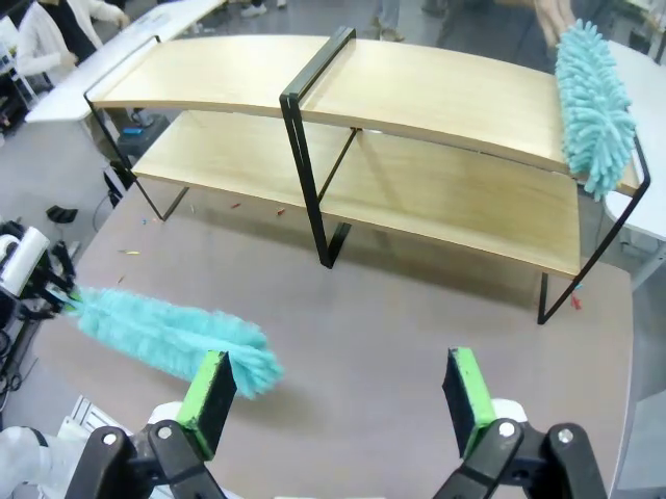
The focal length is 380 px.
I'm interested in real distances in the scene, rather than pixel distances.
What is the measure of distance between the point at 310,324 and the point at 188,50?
522 millimetres

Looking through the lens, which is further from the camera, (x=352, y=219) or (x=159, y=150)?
(x=159, y=150)

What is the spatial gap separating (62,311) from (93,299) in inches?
2.57

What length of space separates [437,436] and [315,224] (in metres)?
0.373

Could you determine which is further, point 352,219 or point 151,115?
point 151,115

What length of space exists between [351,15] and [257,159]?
3.419m

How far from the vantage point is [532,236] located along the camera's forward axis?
1.594ft

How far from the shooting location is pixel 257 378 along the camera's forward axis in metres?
0.345

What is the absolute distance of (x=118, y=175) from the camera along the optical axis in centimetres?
169.4

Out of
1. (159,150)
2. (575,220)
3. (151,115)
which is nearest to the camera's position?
(575,220)

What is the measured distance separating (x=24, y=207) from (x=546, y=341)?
128.94 inches

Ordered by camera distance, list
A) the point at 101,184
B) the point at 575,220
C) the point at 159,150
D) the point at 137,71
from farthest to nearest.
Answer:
1. the point at 101,184
2. the point at 159,150
3. the point at 137,71
4. the point at 575,220

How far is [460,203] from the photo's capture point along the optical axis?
53.1 cm

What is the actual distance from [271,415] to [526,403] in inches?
15.94

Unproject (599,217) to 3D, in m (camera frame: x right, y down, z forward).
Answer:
(1.227, -0.174, 1.423)

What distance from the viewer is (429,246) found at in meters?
0.682

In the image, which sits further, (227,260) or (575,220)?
(227,260)

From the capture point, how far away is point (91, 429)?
685mm

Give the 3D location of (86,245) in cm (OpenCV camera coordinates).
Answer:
(-146.0, -5.7, 189.1)

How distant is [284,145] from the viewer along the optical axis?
64.9 cm

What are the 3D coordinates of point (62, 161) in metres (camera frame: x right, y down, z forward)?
(-2.188, -0.759, 2.414)

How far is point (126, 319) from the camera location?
0.395 metres

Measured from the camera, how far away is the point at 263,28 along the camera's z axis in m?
3.236
